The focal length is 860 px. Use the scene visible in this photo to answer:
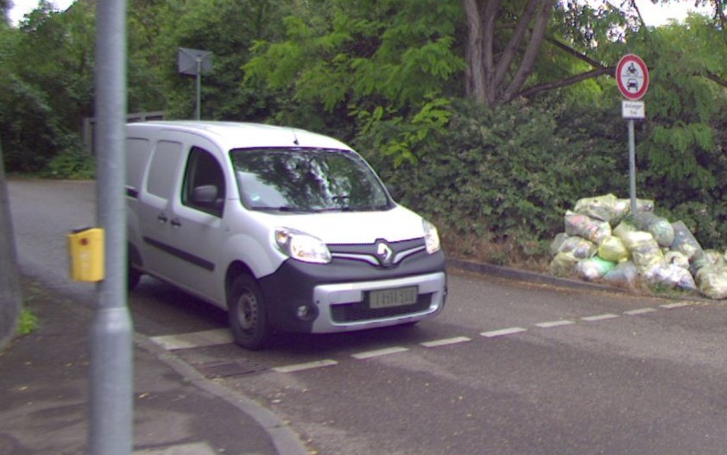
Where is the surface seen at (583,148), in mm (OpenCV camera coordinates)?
(3333, -1153, 12629)

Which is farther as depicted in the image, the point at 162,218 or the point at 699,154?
the point at 699,154

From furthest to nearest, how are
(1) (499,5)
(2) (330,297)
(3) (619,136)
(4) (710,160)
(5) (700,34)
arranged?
(1) (499,5)
(3) (619,136)
(4) (710,160)
(5) (700,34)
(2) (330,297)

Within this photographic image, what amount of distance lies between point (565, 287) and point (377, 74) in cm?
589

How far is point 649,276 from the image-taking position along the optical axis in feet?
33.5

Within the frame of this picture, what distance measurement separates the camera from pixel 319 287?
6.94 metres

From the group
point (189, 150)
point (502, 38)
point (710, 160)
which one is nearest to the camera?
point (189, 150)

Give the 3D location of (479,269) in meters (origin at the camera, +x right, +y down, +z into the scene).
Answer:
(1.58, 0.55, 11.54)

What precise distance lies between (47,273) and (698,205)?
8319mm

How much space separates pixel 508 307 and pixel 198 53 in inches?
531

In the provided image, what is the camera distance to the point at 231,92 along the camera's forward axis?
21267 mm

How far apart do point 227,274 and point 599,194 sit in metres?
5.58

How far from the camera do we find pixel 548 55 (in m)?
15.3

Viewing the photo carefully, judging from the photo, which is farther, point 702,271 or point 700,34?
point 700,34

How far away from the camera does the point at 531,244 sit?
1106cm

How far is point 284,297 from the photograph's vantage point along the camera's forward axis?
7.06 m

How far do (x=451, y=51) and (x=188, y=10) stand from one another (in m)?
9.12

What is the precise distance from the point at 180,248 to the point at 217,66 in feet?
40.4

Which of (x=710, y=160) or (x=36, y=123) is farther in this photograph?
(x=36, y=123)

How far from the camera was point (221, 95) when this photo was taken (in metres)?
21.0

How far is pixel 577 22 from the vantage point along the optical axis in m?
13.2

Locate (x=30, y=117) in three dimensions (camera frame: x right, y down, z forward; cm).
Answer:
(-934, -311, 2666)

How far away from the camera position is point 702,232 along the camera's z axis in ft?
37.8
